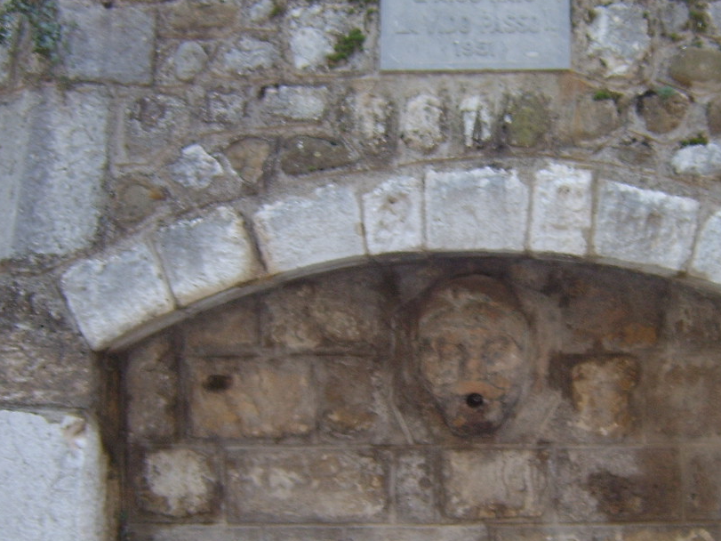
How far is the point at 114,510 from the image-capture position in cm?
318

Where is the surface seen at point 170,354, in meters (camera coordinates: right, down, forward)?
(-0.58, 0.26, 3.32)

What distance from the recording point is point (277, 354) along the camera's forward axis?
329 cm

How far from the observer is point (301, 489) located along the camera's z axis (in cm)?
323

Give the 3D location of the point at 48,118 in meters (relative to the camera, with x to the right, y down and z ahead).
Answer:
(-0.87, -0.42, 3.14)

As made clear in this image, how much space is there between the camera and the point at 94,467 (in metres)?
2.99

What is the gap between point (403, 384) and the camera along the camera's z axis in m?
3.24

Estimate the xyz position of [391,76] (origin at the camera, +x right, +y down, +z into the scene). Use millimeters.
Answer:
(91, -537, 3073)

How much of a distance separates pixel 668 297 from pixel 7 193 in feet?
6.39

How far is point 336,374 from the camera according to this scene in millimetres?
3266

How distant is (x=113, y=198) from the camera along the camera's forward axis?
308cm

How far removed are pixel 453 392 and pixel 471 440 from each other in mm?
185

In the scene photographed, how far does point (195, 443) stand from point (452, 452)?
2.57 feet

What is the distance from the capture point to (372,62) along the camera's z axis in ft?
10.1

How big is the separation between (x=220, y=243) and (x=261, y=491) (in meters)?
0.79

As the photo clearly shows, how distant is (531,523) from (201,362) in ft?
3.67

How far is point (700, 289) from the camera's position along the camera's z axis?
310 centimetres

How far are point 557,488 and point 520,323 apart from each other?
51 cm
